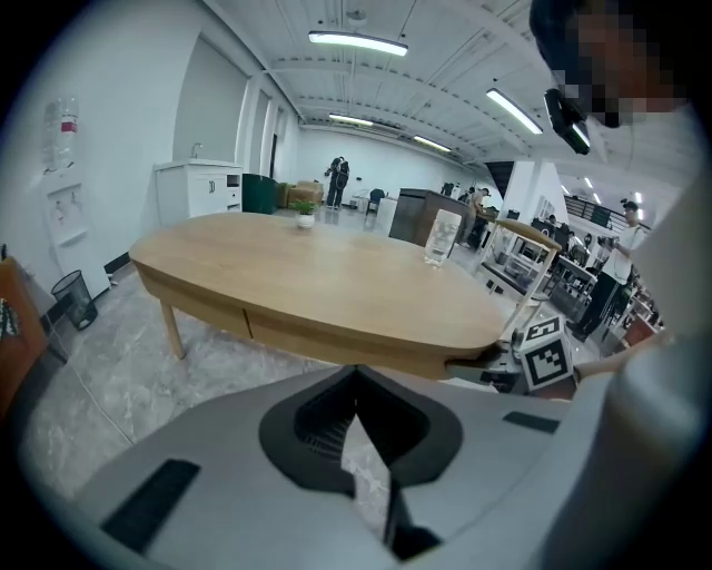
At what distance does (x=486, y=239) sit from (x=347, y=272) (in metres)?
4.352

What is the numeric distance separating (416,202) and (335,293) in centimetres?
161.8

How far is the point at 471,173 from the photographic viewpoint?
4.137 meters

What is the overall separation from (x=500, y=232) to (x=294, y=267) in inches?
168.86

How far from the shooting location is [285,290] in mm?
221

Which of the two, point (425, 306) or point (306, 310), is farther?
point (425, 306)

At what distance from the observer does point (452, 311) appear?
25.5 centimetres

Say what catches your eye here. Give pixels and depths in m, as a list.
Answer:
- small plant (306, 210): 0.472 m

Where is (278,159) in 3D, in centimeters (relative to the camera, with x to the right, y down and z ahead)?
(-195.4, -315.3, 343.6)

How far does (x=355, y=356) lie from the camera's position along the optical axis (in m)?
0.251

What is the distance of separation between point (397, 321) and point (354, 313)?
57 mm

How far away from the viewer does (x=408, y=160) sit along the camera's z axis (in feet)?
13.568

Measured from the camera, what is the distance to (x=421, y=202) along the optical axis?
4.564 feet

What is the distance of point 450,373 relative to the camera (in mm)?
234

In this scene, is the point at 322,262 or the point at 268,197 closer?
the point at 322,262

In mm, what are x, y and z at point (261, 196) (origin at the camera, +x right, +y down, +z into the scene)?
(-1495, -1397, 2282)

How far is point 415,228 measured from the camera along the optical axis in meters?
1.472

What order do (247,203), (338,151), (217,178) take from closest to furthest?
(217,178) → (247,203) → (338,151)
